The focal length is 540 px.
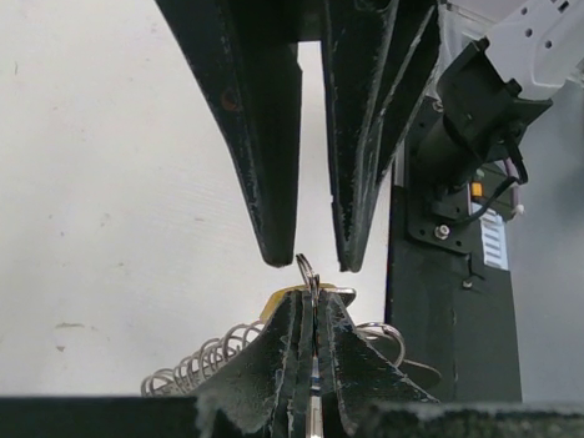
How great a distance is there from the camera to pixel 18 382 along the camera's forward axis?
0.345 m

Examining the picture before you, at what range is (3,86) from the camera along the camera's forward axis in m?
0.452

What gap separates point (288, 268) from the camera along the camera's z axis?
17.60 inches

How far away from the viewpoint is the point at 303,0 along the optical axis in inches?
6.36

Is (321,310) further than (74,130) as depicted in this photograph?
No

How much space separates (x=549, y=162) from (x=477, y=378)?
1.032 feet

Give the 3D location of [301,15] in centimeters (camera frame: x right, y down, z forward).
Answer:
(0.3, -6.1, 16.5)

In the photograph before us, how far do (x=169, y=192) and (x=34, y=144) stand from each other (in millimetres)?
108

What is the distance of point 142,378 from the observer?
0.368 metres

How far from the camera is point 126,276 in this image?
0.402 meters

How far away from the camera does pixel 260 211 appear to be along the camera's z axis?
0.511 feet

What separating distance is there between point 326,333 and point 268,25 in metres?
0.091

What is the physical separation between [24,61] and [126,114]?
94mm

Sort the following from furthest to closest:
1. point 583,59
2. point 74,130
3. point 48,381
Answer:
point 74,130 > point 583,59 > point 48,381

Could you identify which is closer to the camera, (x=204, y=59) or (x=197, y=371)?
(x=204, y=59)

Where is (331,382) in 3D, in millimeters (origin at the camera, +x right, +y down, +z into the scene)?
(6, 25, 83)

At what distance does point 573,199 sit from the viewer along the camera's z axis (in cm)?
61.4
